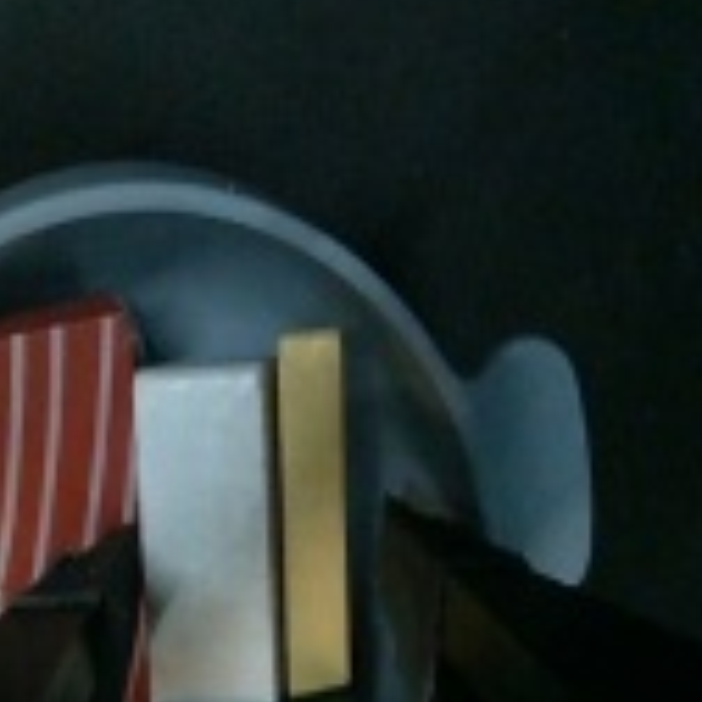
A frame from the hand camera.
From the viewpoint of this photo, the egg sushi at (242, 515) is 0.136 metres away.
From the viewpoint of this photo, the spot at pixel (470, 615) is 0.109 metres away.
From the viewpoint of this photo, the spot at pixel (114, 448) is 0.138 metres away.
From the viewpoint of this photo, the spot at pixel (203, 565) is 0.136 metres away.
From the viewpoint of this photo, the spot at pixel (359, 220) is 0.185 metres away.
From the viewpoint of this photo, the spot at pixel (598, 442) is 0.221 metres away.
